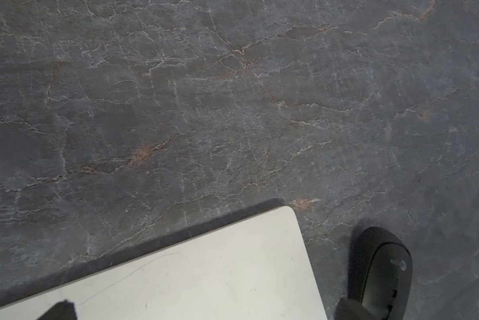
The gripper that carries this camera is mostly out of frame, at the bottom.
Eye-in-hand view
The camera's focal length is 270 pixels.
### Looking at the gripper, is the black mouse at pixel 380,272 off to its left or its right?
right

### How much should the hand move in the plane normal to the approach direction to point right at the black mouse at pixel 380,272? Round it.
right: 7 inches, down: 4 inches

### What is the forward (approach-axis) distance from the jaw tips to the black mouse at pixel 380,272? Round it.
approx. 5 inches

